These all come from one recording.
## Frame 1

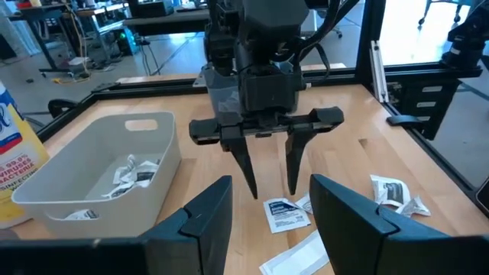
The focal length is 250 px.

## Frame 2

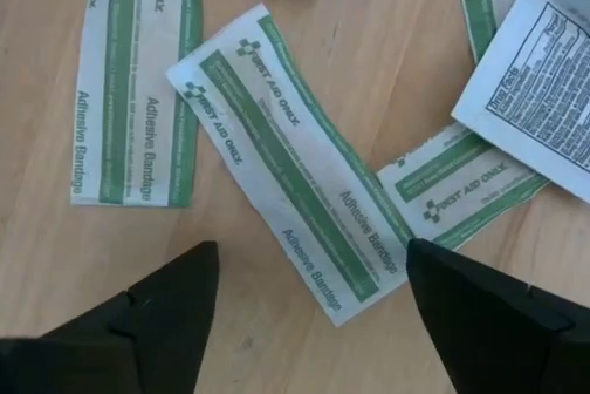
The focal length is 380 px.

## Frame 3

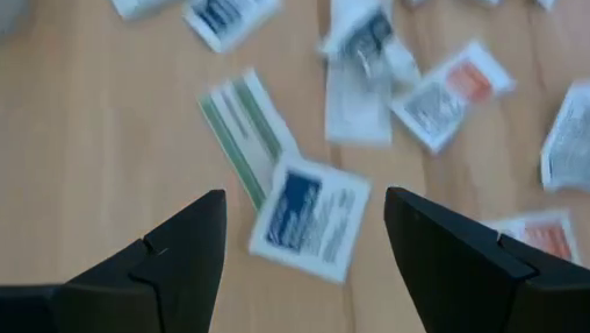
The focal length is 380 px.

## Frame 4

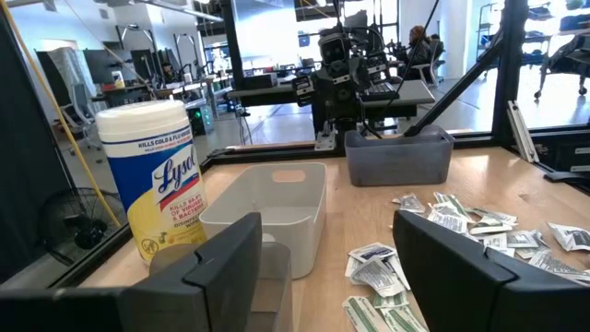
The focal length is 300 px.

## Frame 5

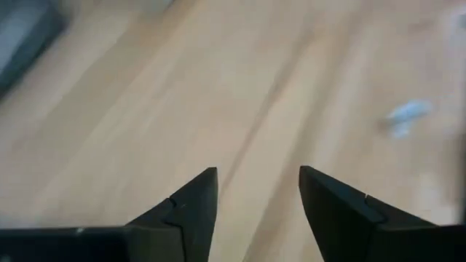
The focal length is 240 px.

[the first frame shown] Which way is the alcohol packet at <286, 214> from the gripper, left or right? right
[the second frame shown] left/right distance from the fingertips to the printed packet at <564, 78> right 7.2 cm
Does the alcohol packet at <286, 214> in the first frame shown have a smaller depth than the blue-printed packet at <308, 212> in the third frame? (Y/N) N
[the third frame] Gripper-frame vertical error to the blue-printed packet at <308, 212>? down 4.3 cm
